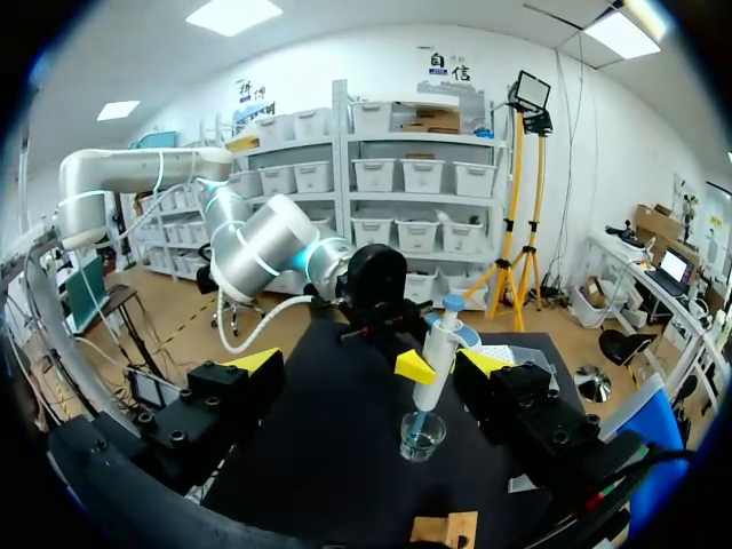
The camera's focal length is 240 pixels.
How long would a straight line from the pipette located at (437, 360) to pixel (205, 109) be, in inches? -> ~134.1 in
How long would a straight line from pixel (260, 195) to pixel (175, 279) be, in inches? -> ~80.1 in
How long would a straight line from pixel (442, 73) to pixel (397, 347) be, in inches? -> ~88.7 in
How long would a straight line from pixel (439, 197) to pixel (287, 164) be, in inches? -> ~57.0 in
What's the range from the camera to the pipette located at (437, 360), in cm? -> ~20.4 cm
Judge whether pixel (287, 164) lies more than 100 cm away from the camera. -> yes
